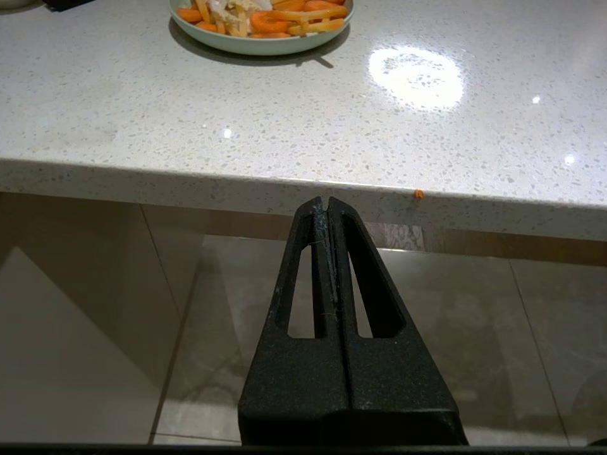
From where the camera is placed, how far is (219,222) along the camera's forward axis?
142.1 centimetres

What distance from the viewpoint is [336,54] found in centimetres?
41.5

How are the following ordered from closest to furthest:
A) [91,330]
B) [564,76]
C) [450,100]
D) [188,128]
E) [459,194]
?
[459,194], [188,128], [450,100], [564,76], [91,330]

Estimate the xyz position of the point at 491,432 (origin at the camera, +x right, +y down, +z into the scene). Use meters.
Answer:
(0.462, 0.505, 1.016)

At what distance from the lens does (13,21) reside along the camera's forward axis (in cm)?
43.5

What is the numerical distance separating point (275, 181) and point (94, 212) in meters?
0.368

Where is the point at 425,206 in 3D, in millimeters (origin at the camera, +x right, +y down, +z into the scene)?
(86, -14, 297)

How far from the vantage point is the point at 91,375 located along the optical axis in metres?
0.586

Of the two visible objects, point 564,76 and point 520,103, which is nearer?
point 520,103

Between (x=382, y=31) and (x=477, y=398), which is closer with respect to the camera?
(x=382, y=31)

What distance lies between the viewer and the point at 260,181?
289 millimetres

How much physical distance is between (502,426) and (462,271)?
1.574 ft

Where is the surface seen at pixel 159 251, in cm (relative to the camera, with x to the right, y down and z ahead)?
(-29.2, 4.9, 82.7)

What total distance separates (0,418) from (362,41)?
0.534 m

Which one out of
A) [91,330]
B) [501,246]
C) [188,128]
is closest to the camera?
[188,128]

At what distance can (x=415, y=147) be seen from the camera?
0.319 meters

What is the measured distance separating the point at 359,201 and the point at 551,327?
1.199m

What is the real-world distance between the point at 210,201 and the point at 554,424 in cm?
113.3

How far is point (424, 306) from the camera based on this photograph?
1250 mm

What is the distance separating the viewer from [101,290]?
589mm

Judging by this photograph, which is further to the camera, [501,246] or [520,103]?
[501,246]

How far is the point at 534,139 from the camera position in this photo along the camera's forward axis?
0.335m

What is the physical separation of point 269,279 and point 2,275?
0.920 meters
